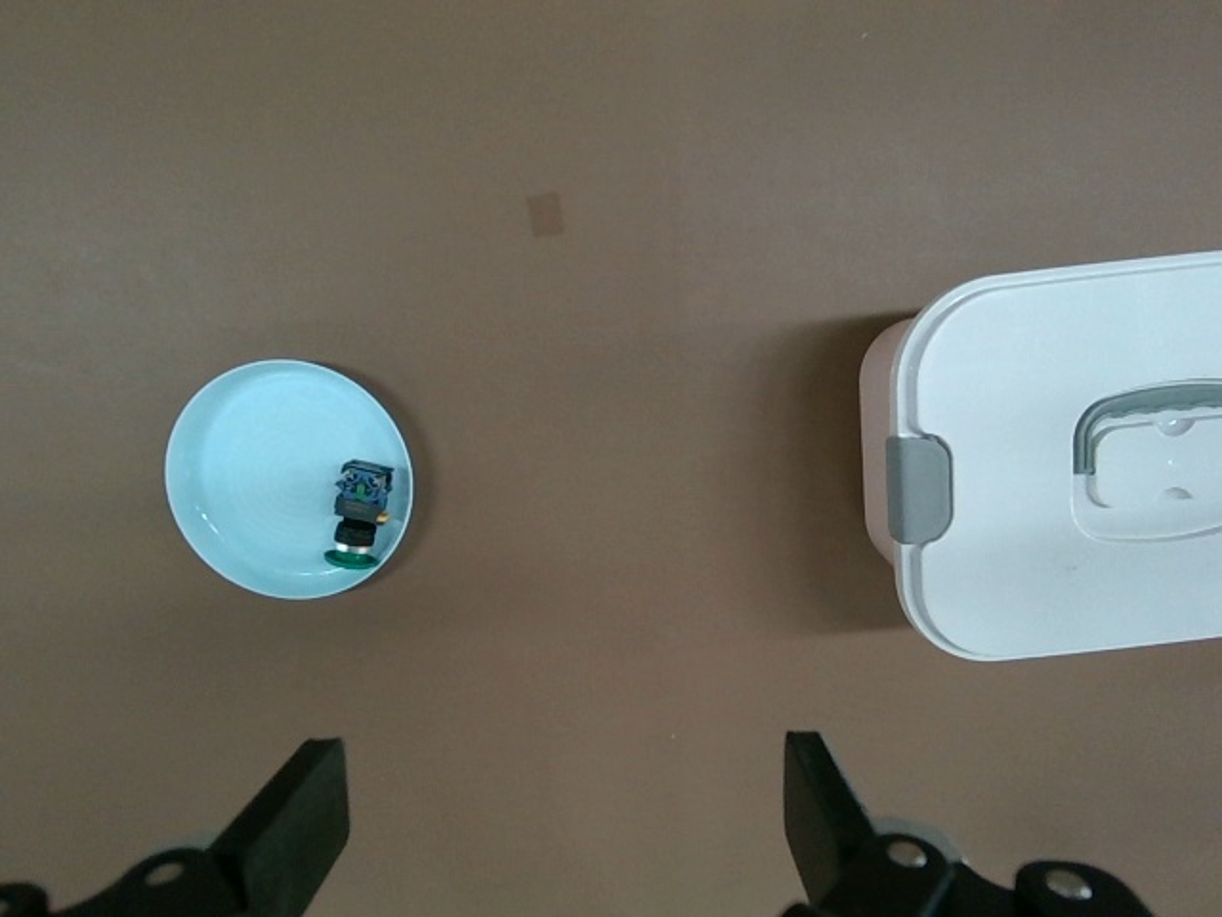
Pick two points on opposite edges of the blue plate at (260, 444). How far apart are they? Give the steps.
True span ~ 18.3 cm
Edge pixels: (290, 362), (290, 598)
Apparent span = 598 - 362 = 236 px
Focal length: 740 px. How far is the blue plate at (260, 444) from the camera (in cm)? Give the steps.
Depth = focal length * true span / apparent span = 740 * 18.3 / 236 = 57.4 cm
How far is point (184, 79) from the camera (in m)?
0.52
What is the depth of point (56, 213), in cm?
53.2
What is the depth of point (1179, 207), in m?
0.56
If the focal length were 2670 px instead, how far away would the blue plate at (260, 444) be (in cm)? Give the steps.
Depth = focal length * true span / apparent span = 2670 * 18.3 / 236 = 207.0 cm
